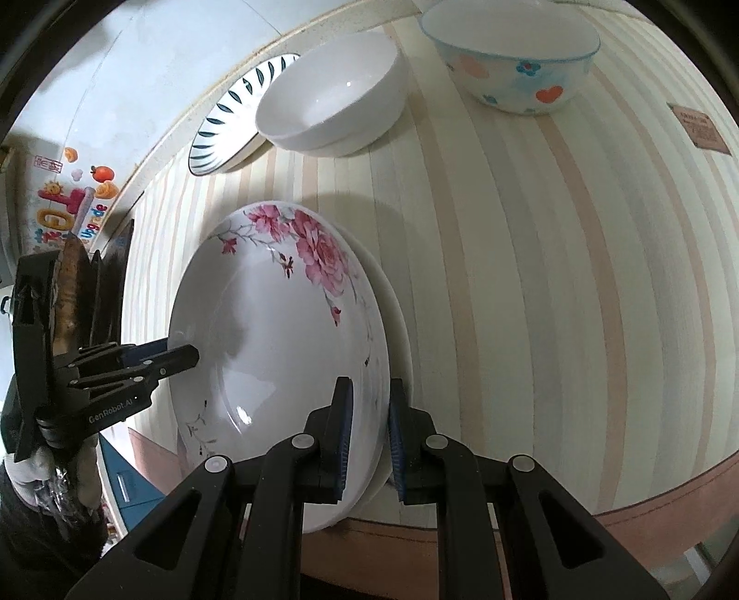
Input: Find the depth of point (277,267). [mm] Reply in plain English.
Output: The camera sees point (277,267) at a depth of 171 mm.
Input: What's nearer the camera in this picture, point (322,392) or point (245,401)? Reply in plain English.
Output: Between point (322,392) and point (245,401), the one more in the foreground is point (322,392).
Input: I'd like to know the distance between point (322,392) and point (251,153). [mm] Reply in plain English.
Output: Measured in 3D, the distance from point (322,392) to point (251,153) is 256 mm.
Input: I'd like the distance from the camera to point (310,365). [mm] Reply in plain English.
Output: The estimated depth of point (310,365) from the camera is 165 mm.
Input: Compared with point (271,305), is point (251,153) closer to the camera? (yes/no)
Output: no
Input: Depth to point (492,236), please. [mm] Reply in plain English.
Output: The estimated depth of point (492,236) from the camera is 165 mm.
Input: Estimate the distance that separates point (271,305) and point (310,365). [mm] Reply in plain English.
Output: The distance of point (271,305) from point (310,365) is about 47 mm.
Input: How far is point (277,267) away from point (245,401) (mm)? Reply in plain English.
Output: The estimated distance from point (245,401) to point (277,267) is 101 mm.
